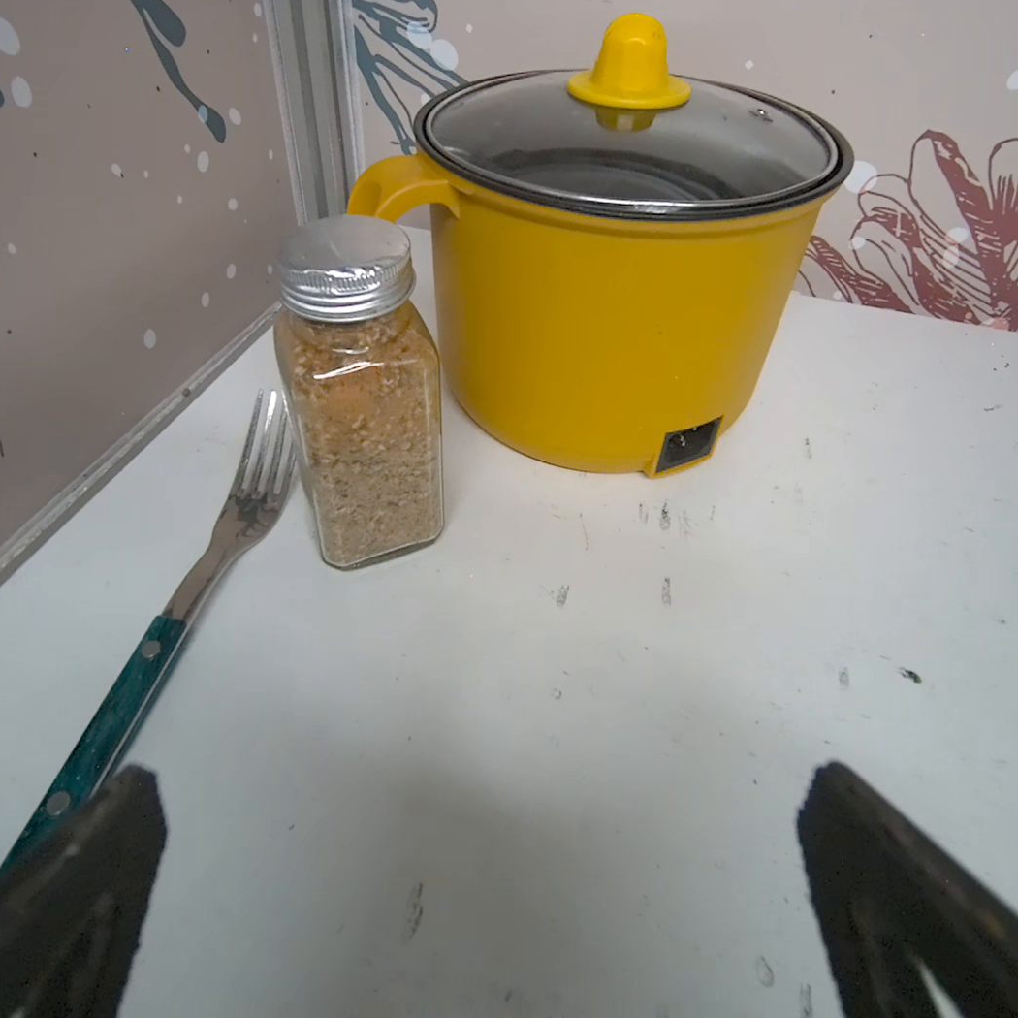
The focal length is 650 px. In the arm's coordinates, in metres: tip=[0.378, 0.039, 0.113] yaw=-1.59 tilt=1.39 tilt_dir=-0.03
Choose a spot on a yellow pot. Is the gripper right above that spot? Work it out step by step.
Yellow pot: pixel (611, 327)
Spot straight below the gripper: (466, 1008)
Offset right in the image ≈ 0.050 m
Offset up in the image ≈ 0.164 m
Image right, in the arm's axes = (cos(yaw), sin(yaw)) = (cos(-1.59), sin(-1.59)) = (-0.019, -1.000)
Image up, in the arm's axes = (-sin(yaw), cos(yaw)) = (1.000, -0.019)
Move = offset right · image right + offset up · image up = 0.050 · (-0.019, -1.000) + 0.164 · (1.000, -0.019) = (0.163, -0.053) m
Target = tip + move = (0.378, 0.039) + (0.163, -0.053) = (0.541, -0.014) m
Length of the move = √(0.163² + (-0.053)²) = 0.171 m
Lined up (within 0.02 m)? 0.171 ≥ 0.02, so no
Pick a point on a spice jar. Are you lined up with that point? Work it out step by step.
Spice jar: pixel (359, 419)
Spot straight below the gripper: (466, 1008)
Offset right in the image ≈ -0.037 m
Offset up in the image ≈ 0.122 m
Image right, in the arm's axes = (cos(yaw), sin(yaw)) = (cos(-1.59), sin(-1.59)) = (-0.019, -1.000)
Image up, in the arm's axes = (-sin(yaw), cos(yaw)) = (1.000, -0.019)
Move = offset right · image right + offset up · image up = -0.037 · (-0.019, -1.000) + 0.122 · (1.000, -0.019) = (0.123, 0.035) m
Target = tip + move = (0.378, 0.039) + (0.123, 0.035) = (0.501, 0.074) m
Length of the move = √(0.123² + 0.035²) = 0.128 m
Lined up (within 0.02 m)? 0.128 ≥ 0.02, so no
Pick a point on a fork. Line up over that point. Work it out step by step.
Fork: pixel (242, 501)
Spot straight below the gripper: (466, 1008)
Offset right in the image ≈ -0.096 m
Offset up in the image ≈ 0.154 m
Image right, in the arm's axes = (cos(yaw), sin(yaw)) = (cos(-1.59), sin(-1.59)) = (-0.019, -1.000)
Image up, in the arm's axes = (-sin(yaw), cos(yaw)) = (1.000, -0.019)
Move = offset right · image right + offset up · image up = -0.096 · (-0.019, -1.000) + 0.154 · (1.000, -0.019) = (0.156, 0.093) m
Target = tip + move = (0.378, 0.039) + (0.156, 0.093) = (0.534, 0.132) m
Length of the move = √(0.156² + 0.093²) = 0.182 m
Lined up to begin with (within 0.02 m)? 0.182 ≥ 0.02, so no
